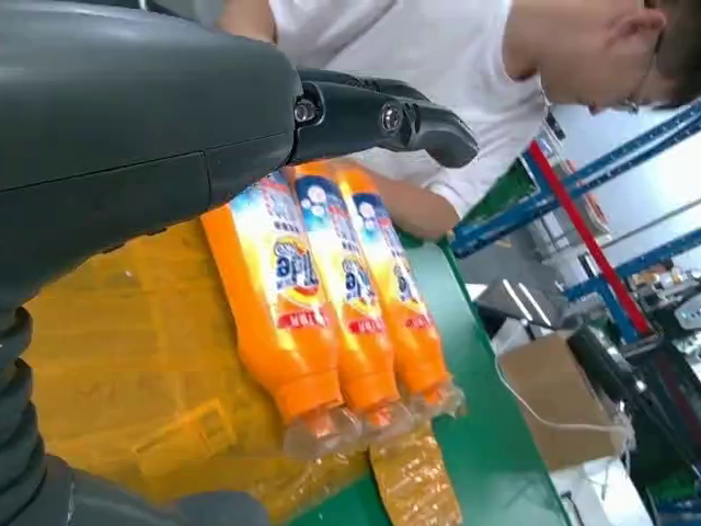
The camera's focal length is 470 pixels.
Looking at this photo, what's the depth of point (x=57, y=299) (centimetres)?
29.8 cm.
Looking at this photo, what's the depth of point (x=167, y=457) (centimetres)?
30.4 cm.
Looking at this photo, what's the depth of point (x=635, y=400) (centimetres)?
77.5 cm.
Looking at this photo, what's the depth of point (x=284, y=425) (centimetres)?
37.4 cm.
